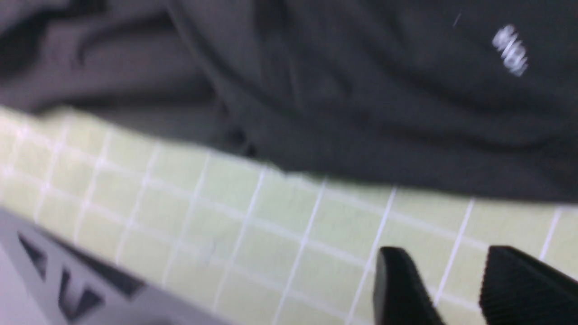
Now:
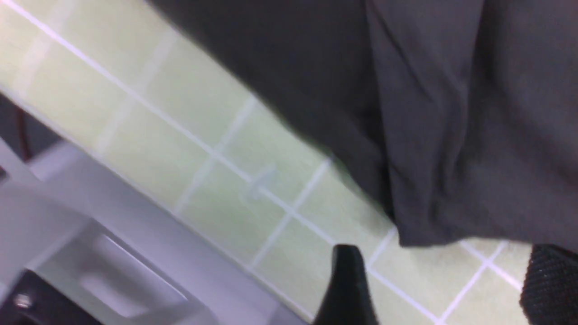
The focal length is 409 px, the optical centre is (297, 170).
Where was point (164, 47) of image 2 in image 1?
[141, 154]
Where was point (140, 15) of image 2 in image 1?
[126, 140]
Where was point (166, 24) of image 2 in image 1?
[140, 141]
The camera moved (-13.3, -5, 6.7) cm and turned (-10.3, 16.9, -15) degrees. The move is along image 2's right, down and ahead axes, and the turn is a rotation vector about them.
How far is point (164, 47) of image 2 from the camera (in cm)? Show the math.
Same point in image 1: (141, 154)
Lens distortion: small
Without the rotation = (141, 154) rotated by (10.3, -16.9, 15) degrees = (-5, 2)
Shift in x = -5 - 164 = -169 px
Pixels from centre = -5 - 297 = -302 px
Depth = (focal length * move right - pixels from centre * move ahead) / shift = (409 * (-13.3) - (-302) * 6.7) / (-169) = (-5439.7 - (-2023.4)) / (-169) = -3416.3 / (-169) = 20.2 cm
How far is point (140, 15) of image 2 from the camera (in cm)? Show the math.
Same point in image 1: (126, 140)
Lens distortion: small
Without the rotation = (126, 140) rotated by (10.3, -16.9, 15) degrees = (-23, -22)
Shift in x = -23 - 140 = -163 px
Pixels from centre = -23 - 297 = -320 px
Depth = (focal length * move right - pixels from centre * move ahead) / shift = (409 * (-13.3) - (-320) * 6.7) / (-163) = (-5439.7 - (-2144)) / (-163) = -3295.7 / (-163) = 20.2 cm
